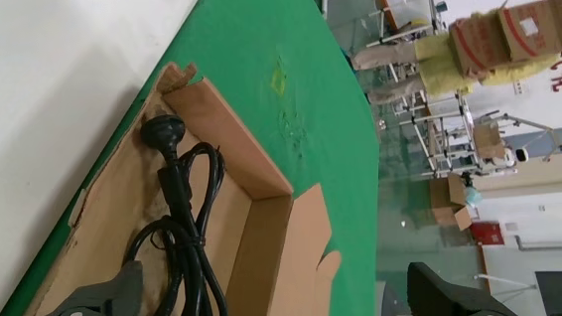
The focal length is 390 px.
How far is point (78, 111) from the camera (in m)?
0.30
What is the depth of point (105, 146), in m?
0.31
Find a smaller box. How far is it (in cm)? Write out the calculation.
Location: (450, 211)
Edge pixels: (444, 178), (453, 224)
Size in the image = √((453 − 444)² + (224 − 178)²) = 47 px
True size ≈ 56.7 cm
Distance from the camera = focal length × true size ÷ size in the image = 390 × 56.7 ÷ 47 = 470.5 cm
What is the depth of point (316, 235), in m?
0.49
